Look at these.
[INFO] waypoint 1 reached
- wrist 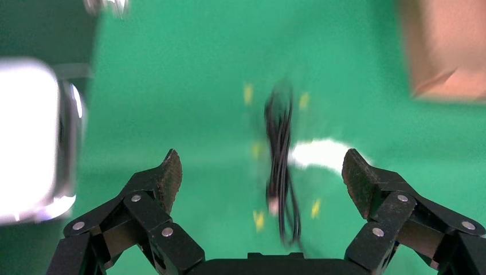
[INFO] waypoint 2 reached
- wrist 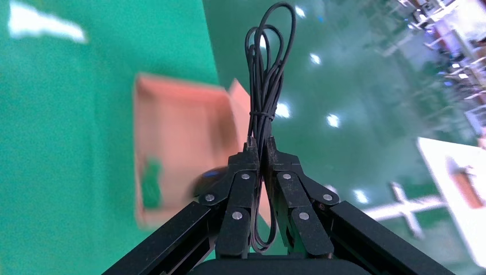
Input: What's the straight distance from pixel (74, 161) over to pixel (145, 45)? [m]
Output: 0.248 m.
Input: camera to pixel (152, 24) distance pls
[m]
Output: 0.497 m.
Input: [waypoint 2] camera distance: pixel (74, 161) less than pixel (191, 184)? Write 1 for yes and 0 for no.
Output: 1
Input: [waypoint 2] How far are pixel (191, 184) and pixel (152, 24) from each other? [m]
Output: 0.331 m.
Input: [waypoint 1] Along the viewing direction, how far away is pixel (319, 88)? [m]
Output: 0.330 m.
